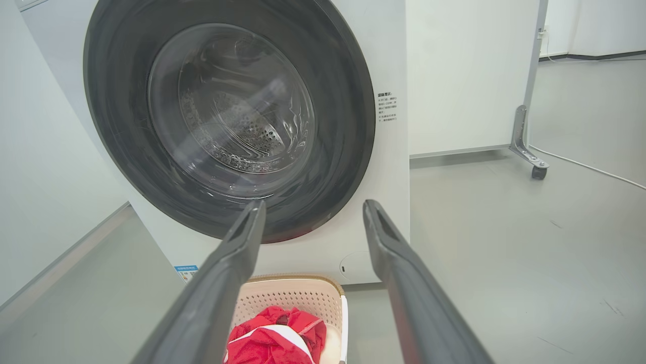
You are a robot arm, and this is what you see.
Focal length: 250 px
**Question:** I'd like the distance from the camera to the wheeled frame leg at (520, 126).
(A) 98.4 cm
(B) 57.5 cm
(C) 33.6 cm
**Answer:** (A) 98.4 cm

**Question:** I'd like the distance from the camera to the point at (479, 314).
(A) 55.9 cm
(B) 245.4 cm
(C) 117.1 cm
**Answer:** (A) 55.9 cm

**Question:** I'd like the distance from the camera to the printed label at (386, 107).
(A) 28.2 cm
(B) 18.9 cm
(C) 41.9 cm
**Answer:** (C) 41.9 cm

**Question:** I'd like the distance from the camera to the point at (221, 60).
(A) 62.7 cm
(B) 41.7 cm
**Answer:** (B) 41.7 cm

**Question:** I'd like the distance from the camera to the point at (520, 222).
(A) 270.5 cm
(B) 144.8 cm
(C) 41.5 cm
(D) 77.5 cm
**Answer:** (D) 77.5 cm

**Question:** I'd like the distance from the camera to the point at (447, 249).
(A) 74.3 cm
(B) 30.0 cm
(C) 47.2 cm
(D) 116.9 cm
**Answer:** (A) 74.3 cm

